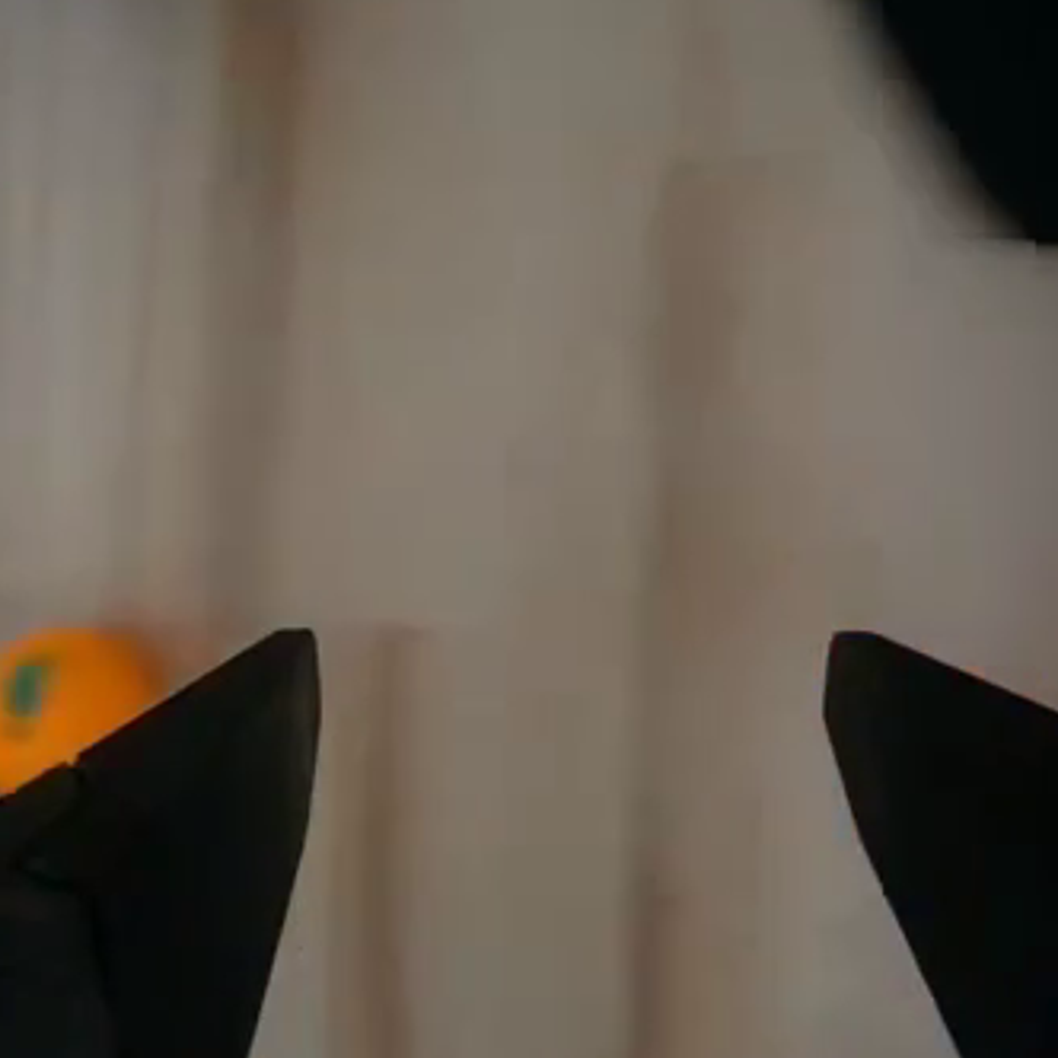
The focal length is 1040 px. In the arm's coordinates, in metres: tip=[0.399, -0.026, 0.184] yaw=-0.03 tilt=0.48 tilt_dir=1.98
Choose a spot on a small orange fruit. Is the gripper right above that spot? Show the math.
Small orange fruit: pixel (52, 705)
Spot straight below the gripper: (663, 632)
Error right in the image ≈ -0.168 m
Error up in the image ≈ -0.021 m
Image right, in the arm's axes = (cos(yaw), sin(yaw)) = (cos(-0.03), sin(-0.03)) = (1.000, -0.030)
Image up, in the arm's axes = (-sin(yaw), cos(yaw)) = (0.030, 1.000)
Move = error right · image right + error up · image up = -0.168 · (1.000, -0.030) + (-0.021) · (0.030, 1.000) = (-0.169, -0.016) m
Target = tip + move = (0.399, -0.026) + (-0.169, -0.016) = (0.230, -0.042) m
Distance to move = √((-0.169)² + (-0.016)²) = 0.170 m
Lined up (within 0.02 m)? 0.170 ≥ 0.02, so no
